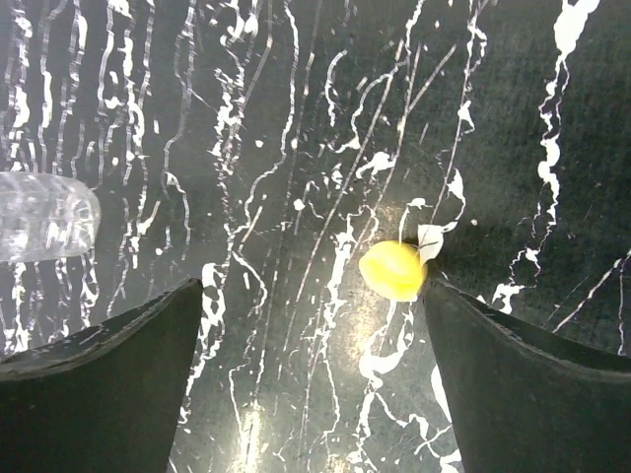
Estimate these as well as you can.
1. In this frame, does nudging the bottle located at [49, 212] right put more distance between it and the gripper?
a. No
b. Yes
a
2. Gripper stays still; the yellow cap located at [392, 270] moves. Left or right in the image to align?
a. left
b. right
a
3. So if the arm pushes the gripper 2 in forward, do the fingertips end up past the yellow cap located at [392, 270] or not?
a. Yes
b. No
a
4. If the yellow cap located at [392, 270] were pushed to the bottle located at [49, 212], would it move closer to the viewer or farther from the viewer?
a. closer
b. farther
b
